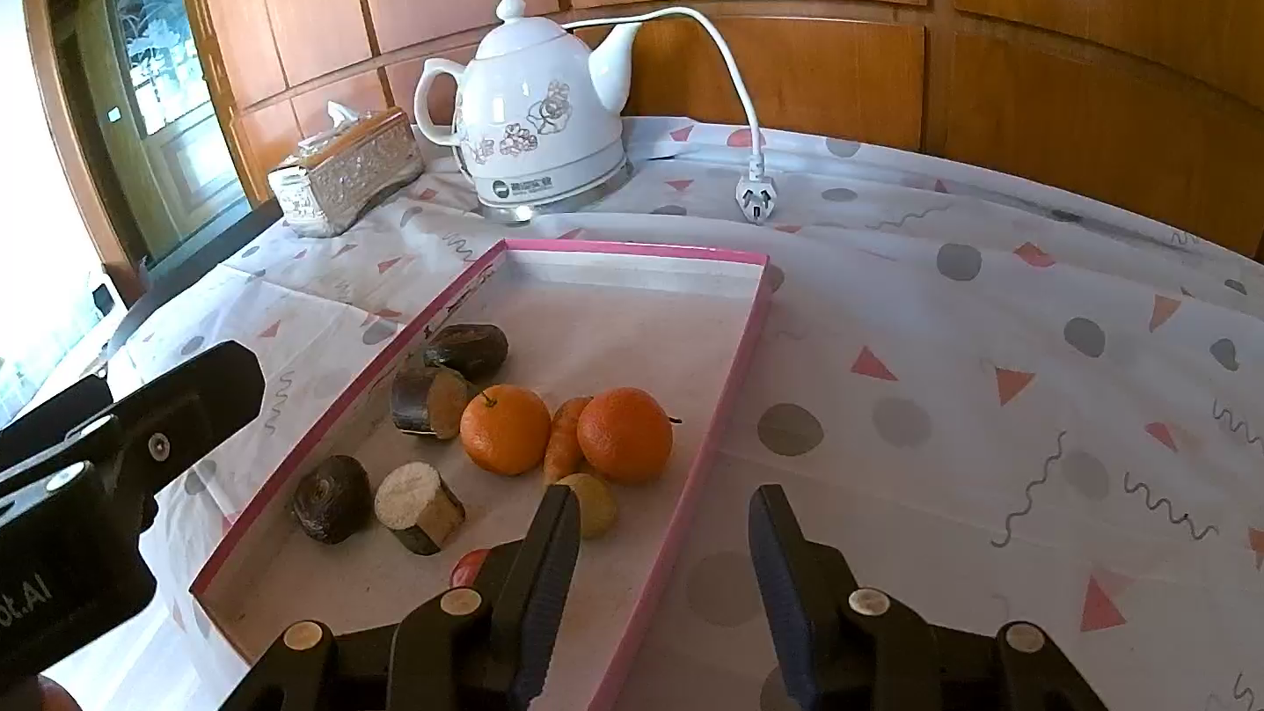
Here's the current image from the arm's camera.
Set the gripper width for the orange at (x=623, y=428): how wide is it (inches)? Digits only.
1.5

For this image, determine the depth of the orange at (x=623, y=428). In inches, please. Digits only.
8.3

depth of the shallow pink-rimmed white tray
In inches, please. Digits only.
12.6

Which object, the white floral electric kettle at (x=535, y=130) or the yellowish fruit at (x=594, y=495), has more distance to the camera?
white floral electric kettle

